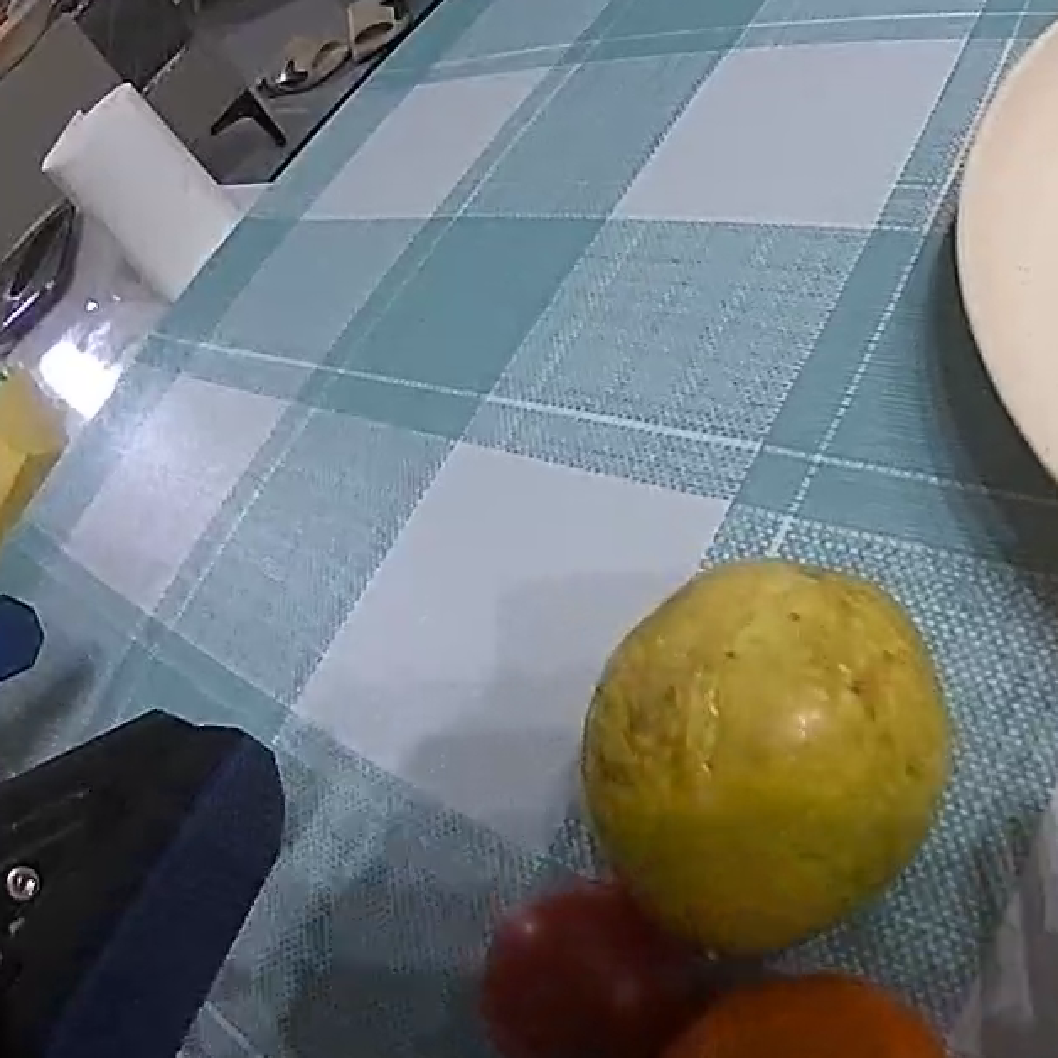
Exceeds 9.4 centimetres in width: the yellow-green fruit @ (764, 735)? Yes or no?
No
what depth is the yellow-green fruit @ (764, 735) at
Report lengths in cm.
11.2
